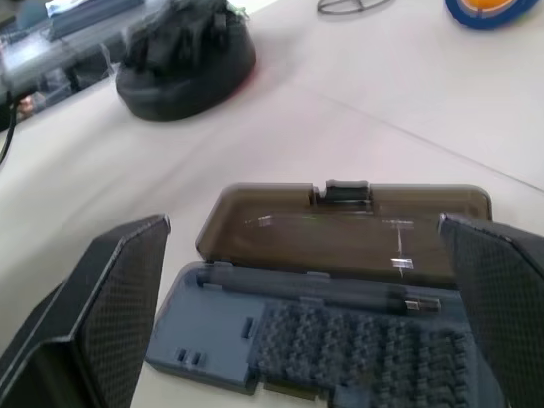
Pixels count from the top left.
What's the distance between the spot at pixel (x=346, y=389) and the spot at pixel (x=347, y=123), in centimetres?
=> 26.3 centimetres
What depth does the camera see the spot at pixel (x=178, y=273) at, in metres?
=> 0.299 metres
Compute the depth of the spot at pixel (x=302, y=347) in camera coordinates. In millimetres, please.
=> 227 millimetres
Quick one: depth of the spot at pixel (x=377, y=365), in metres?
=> 0.210 metres
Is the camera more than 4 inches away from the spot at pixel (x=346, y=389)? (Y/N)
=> Y
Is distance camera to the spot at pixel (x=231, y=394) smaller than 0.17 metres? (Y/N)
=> N
